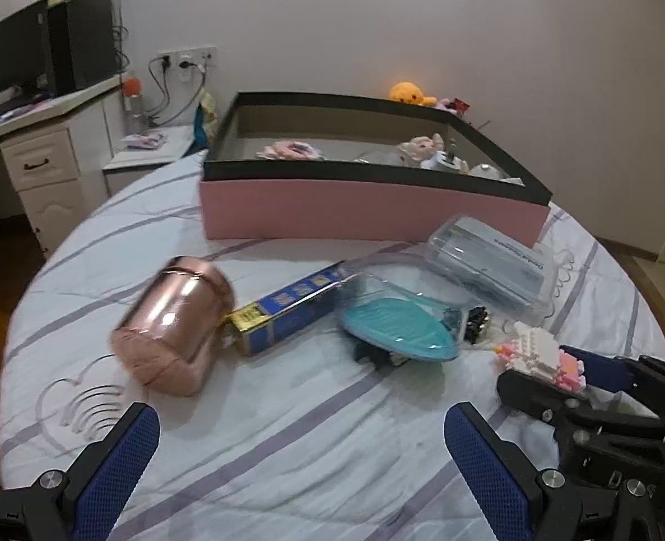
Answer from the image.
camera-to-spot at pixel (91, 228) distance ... 223 mm.
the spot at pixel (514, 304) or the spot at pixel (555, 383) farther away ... The spot at pixel (514, 304).
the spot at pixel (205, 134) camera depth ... 1124 mm.
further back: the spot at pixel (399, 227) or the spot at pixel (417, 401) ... The spot at pixel (399, 227).
